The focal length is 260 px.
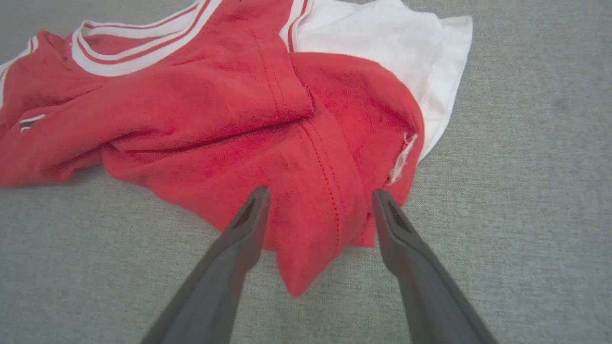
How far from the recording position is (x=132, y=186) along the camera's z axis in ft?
0.581

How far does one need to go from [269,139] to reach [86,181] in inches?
5.70

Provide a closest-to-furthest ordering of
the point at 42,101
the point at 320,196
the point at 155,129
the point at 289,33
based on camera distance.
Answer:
the point at 320,196 → the point at 155,129 → the point at 289,33 → the point at 42,101

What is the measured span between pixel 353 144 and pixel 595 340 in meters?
0.146

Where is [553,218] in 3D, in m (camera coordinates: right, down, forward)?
(0.128, 0.024, 0.126)

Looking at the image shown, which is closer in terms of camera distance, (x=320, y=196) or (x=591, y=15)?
(x=320, y=196)

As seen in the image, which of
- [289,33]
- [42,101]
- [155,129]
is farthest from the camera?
[42,101]

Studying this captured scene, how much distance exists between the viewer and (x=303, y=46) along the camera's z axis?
177 millimetres

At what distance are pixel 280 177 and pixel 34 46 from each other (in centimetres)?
29.1

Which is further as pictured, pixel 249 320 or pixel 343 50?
pixel 343 50

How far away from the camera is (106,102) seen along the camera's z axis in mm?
159

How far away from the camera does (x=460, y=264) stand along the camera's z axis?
0.415ft

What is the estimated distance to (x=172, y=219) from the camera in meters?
0.165

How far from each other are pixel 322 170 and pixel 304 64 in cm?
7.0

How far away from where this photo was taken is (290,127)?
0.145 m

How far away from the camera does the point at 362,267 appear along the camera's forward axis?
0.134 metres

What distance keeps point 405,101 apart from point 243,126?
0.290 feet

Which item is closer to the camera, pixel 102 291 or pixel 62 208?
pixel 102 291

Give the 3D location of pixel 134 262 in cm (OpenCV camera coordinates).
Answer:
(-10.7, 5.7, 16.1)

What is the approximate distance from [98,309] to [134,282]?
2.9 centimetres

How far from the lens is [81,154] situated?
6.72 inches

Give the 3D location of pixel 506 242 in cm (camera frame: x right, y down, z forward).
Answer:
(10.2, 3.6, 12.6)

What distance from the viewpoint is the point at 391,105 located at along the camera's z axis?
0.445 ft
